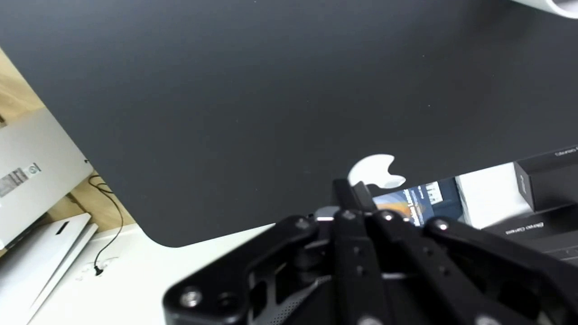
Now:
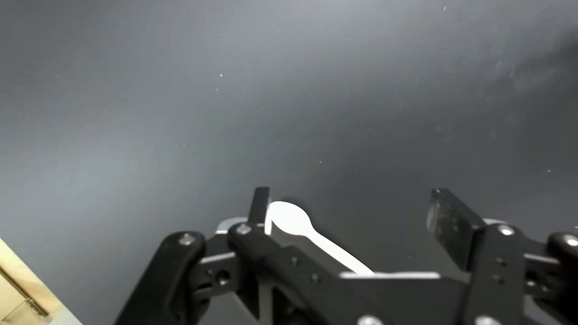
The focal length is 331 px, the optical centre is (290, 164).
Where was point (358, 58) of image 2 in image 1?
out of view
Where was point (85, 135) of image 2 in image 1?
out of view
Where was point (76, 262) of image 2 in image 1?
[31, 40]
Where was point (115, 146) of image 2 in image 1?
out of view
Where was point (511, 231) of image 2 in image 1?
on the gripper
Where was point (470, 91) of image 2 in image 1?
out of view
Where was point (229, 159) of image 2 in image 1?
out of view
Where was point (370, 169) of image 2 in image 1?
[292, 17]
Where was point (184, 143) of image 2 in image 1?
out of view
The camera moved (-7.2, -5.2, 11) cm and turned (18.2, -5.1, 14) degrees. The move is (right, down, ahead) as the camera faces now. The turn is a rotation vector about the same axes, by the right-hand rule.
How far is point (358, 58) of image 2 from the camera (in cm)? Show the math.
In image 1: out of view, so can't triangulate
Estimated depth: about 32.3 cm
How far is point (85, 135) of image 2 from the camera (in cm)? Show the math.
In image 1: out of view, so can't triangulate
Estimated depth: about 37.0 cm
